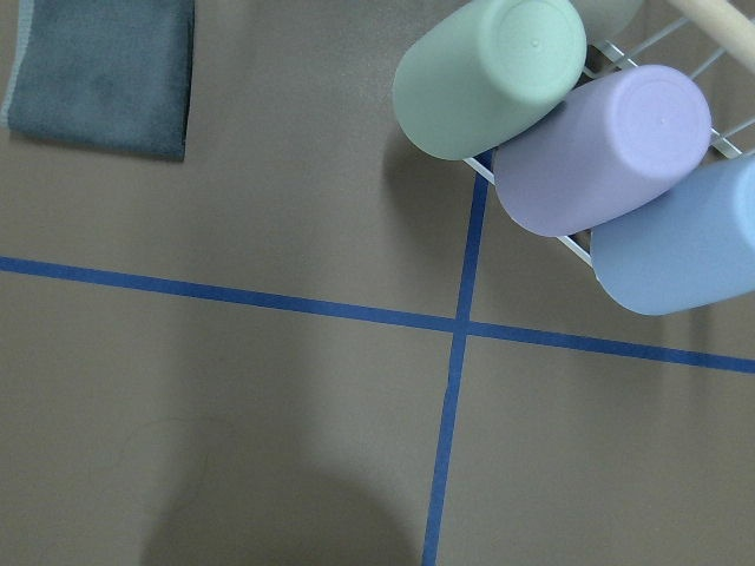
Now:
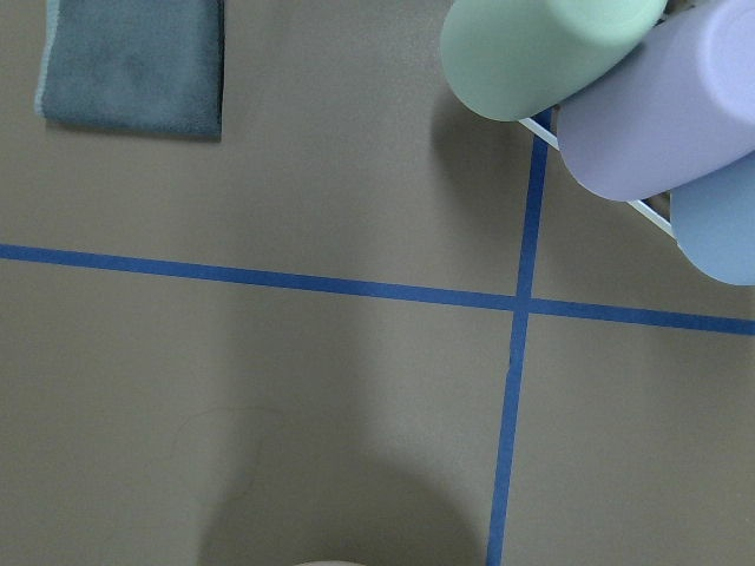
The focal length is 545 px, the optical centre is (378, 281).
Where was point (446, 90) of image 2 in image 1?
[397, 127]
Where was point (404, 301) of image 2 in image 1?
[352, 320]
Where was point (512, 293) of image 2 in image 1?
[452, 315]
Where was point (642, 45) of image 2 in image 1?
[564, 103]
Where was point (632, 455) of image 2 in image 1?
[557, 469]
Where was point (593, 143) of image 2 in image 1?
[523, 184]
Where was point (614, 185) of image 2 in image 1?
[541, 222]
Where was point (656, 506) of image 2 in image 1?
[577, 517]
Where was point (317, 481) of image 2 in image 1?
[262, 491]
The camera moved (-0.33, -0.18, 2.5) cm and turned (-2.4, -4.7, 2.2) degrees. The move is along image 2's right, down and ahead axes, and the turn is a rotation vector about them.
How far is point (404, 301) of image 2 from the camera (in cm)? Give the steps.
In image 1: (352, 320)
Lens distortion: small
Corrected for the turn = (352, 320) rotated by (2.4, 4.7, -2.2) degrees = (398, 297)
Disparity in x = 398 - 404 = -6 px, too small to triangulate
Depth ≈ 36.9 cm
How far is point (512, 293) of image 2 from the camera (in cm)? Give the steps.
In image 1: (452, 315)
Lens distortion: small
Corrected for the turn = (452, 315) rotated by (2.4, 4.7, -2.2) degrees = (499, 289)
Disparity in x = 499 - 512 = -13 px
Pixels from centre = 499 - 378 = 121 px
Depth = (focal length × move right - pixels from centre × move ahead) / disparity = (545 × (-0.33) - 121 × 2.5) / (-13) = (-179.85 - 302.5) / (-13) = -482.35 / (-13) = 37.1 cm
